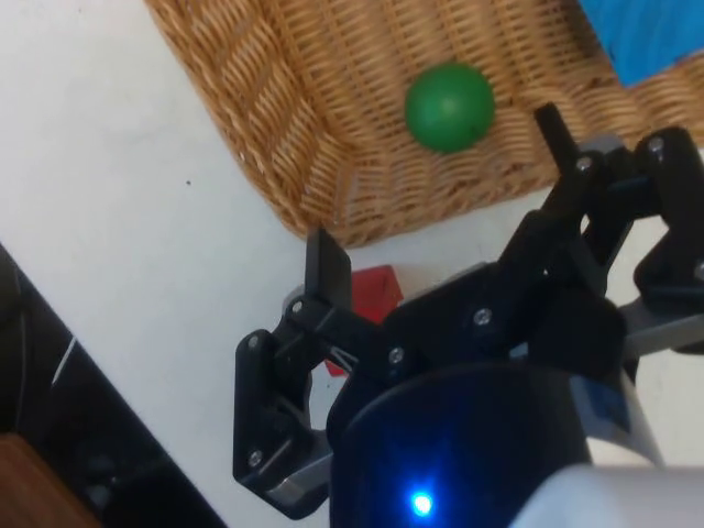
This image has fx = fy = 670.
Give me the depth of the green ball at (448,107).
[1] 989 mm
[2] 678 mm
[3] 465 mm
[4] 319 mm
[4] 319 mm
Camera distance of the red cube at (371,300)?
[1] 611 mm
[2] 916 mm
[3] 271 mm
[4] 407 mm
[4] 407 mm
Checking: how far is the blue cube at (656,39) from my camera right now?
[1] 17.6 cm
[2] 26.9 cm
[2] 26.9 cm
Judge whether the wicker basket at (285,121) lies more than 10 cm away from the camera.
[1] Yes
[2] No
[1] Yes
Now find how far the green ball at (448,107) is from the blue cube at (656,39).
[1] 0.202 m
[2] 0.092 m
[2] 0.092 m
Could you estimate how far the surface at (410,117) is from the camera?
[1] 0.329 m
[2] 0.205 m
[1] 0.329 m
